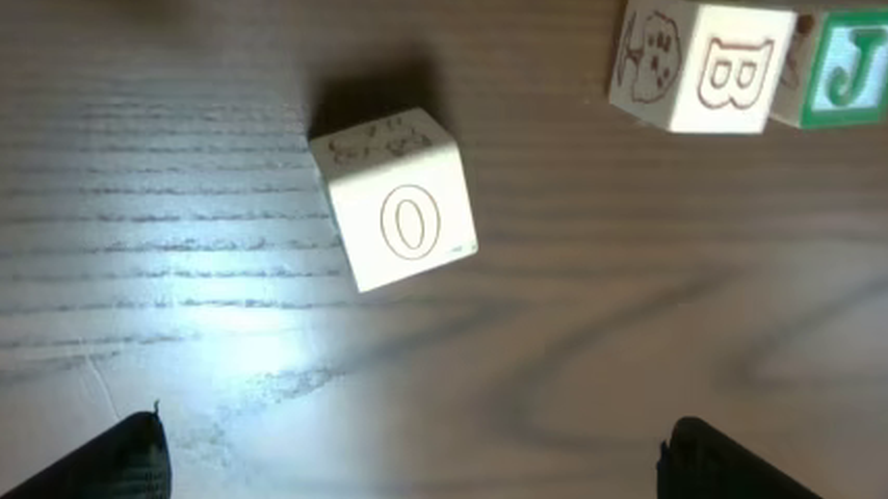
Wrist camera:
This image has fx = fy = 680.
the green-faced block lateral side vs the fingertips = Right.
the green-faced block ahead of fingertips along the gripper's axis = 98 mm.
the green-faced block up/down from approach axis (gripper frame) = 39 mm up.
